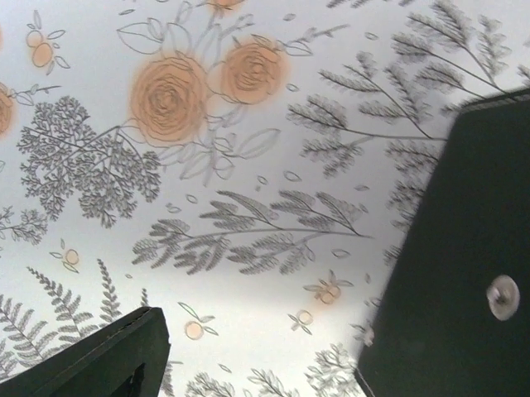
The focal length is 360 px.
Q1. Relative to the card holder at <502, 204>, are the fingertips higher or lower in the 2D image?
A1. Lower.

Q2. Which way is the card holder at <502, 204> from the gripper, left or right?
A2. Right.

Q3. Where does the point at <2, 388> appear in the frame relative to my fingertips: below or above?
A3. Below.

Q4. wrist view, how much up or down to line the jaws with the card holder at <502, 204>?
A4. 3.1 centimetres up.

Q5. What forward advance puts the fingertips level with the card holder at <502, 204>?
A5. 1.1 centimetres.

